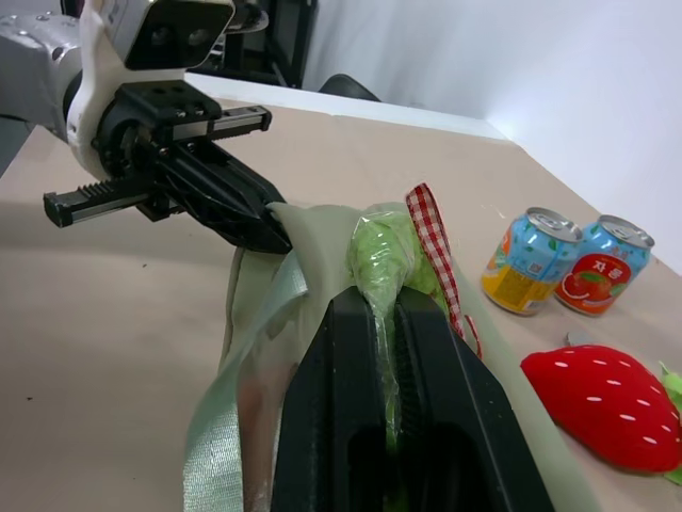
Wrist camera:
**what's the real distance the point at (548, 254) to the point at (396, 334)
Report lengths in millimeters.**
That's roughly 335 mm.

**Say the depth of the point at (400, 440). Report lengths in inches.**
The point at (400, 440) sits about 2.7 in away.

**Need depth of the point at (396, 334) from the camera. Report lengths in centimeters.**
The camera is 7.7 cm from the point at (396, 334).

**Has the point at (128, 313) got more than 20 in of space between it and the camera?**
no

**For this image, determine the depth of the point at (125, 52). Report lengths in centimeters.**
That's 17.6 cm.

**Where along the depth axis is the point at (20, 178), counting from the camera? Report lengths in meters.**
About 0.385 m.

